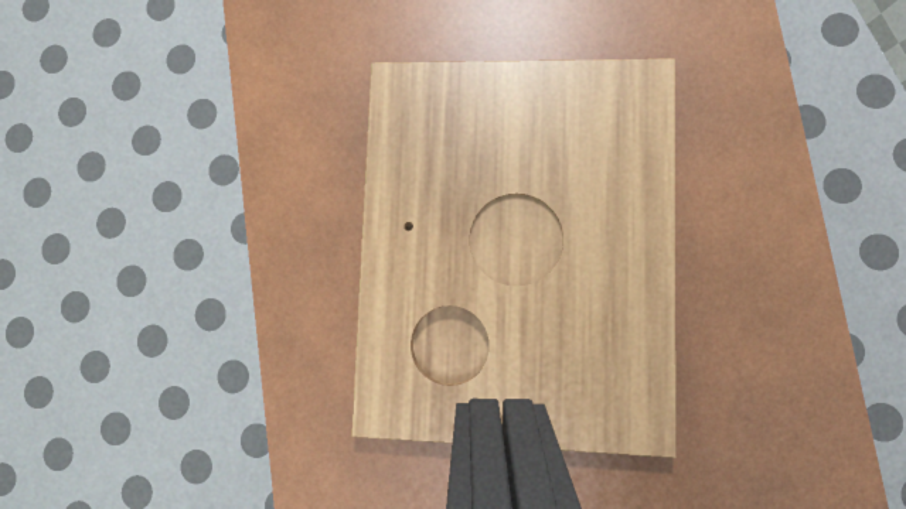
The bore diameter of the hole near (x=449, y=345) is 4 cm.
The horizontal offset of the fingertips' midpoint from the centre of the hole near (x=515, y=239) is 7 cm.
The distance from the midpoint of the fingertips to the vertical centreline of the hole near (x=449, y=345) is 3 cm.
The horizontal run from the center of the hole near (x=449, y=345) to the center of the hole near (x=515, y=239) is 6 cm.
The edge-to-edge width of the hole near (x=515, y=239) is 5 cm.
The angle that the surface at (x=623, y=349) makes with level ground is 0 deg.
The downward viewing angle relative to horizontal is 82 deg.
